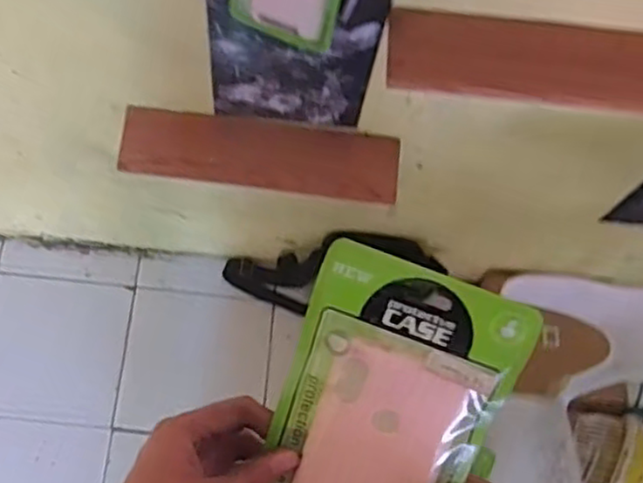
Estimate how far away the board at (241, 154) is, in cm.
100.7
